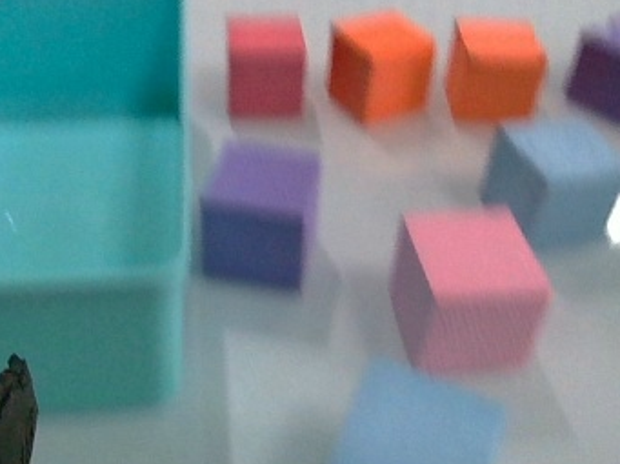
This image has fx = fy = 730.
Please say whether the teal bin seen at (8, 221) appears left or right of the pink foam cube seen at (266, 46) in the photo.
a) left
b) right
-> a) left
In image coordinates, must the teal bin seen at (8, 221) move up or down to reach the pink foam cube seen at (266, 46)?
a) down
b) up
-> b) up
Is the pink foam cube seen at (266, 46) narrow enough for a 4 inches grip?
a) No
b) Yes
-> b) Yes
